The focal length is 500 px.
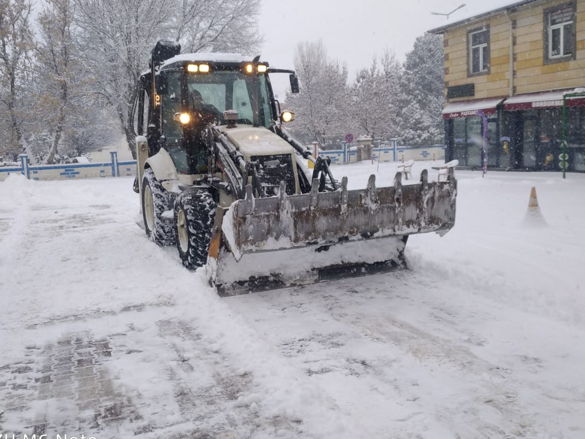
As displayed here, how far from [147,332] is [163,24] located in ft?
85.2

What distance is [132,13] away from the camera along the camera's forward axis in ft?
84.6

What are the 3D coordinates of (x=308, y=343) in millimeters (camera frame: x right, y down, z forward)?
(122, 978, 3998)

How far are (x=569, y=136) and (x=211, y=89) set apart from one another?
14.1 m

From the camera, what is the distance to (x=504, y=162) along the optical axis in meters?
18.6

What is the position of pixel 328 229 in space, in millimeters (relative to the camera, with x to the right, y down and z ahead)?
(362, 101, 5095)

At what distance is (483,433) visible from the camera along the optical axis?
281 cm

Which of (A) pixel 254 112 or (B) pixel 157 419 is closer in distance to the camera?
(B) pixel 157 419

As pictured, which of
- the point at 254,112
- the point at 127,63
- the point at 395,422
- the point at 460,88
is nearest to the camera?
the point at 395,422

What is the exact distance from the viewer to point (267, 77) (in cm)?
717

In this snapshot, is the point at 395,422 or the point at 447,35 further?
the point at 447,35

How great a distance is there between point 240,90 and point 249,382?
15.0 ft

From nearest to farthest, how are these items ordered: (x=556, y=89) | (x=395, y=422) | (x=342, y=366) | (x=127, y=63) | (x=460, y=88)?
(x=395, y=422), (x=342, y=366), (x=556, y=89), (x=460, y=88), (x=127, y=63)

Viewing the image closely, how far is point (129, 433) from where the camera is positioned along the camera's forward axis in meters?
2.83

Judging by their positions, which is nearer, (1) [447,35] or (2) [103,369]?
(2) [103,369]

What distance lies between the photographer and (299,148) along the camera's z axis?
6.24m

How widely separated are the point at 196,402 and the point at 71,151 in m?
39.3

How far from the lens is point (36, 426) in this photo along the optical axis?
289cm

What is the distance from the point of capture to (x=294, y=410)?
3.02 meters

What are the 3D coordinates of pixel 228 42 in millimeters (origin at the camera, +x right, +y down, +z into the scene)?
(-3640, -10071, 27883)

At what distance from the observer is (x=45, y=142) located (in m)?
39.4

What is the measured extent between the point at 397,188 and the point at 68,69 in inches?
1092

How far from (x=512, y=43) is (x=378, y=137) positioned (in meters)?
30.0
